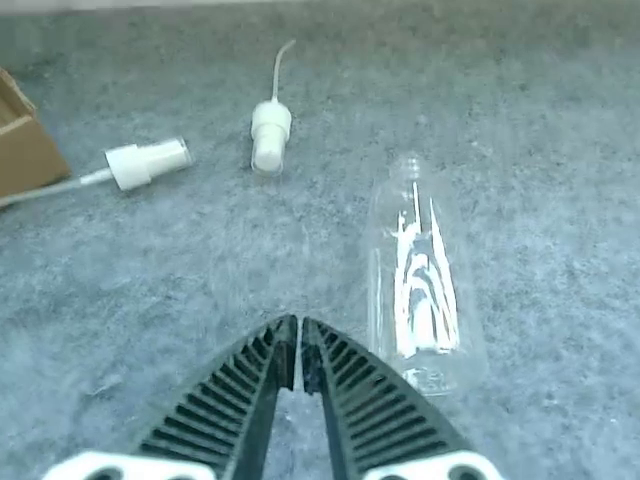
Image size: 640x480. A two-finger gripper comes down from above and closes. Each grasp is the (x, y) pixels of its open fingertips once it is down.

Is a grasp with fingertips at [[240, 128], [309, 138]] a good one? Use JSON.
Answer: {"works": true}

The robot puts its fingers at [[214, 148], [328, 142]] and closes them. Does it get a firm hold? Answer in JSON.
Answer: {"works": true}

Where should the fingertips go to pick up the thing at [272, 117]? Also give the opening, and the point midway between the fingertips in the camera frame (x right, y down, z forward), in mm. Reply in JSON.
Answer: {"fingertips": [[233, 147], [307, 146]], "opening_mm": 43, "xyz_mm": [-35, -54, 259]}

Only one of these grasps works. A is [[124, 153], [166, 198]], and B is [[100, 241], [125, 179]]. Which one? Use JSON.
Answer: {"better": "A", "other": "finger_hits_object"}

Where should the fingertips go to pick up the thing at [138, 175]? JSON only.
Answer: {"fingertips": [[93, 190], [214, 148]]}

